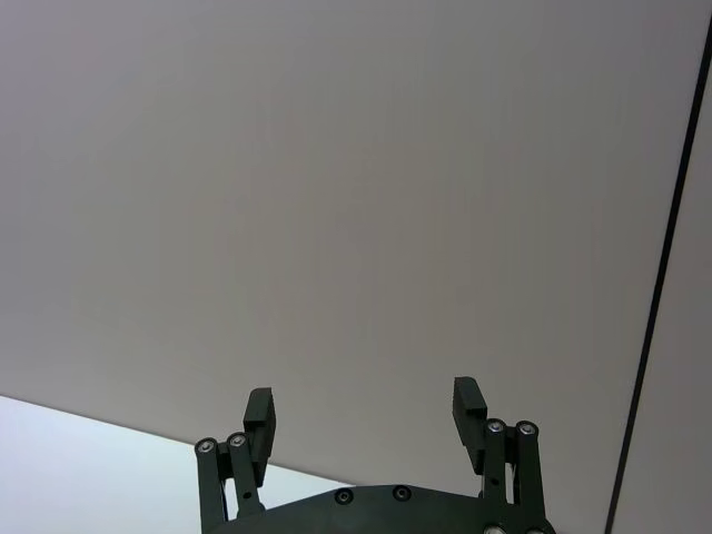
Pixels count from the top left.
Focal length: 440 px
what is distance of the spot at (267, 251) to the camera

0.347 m

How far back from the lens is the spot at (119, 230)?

0.393 m

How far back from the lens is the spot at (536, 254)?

0.276 m

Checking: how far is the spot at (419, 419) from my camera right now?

0.352 m

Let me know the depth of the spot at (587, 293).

0.274 m

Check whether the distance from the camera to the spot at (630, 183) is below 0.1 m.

No

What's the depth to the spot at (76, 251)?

0.421 m

